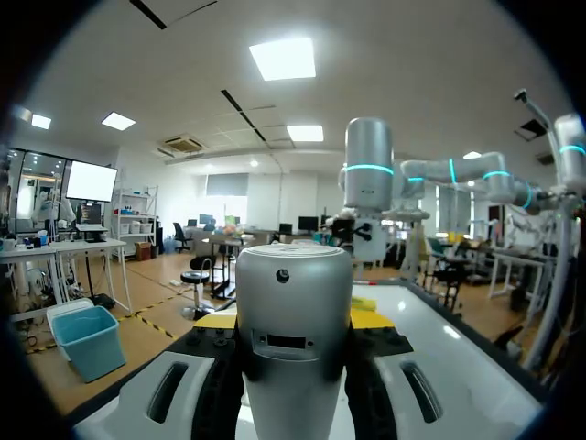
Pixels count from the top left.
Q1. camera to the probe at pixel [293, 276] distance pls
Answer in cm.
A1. 7 centimeters

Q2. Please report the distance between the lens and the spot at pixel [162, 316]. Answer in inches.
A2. 57 inches

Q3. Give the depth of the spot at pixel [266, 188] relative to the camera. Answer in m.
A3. 5.03 meters

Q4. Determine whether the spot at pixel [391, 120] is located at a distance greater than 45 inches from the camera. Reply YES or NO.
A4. YES

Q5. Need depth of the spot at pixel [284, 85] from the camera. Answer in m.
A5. 1.89 meters

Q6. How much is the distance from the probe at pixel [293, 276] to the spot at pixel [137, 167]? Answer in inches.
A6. 210 inches

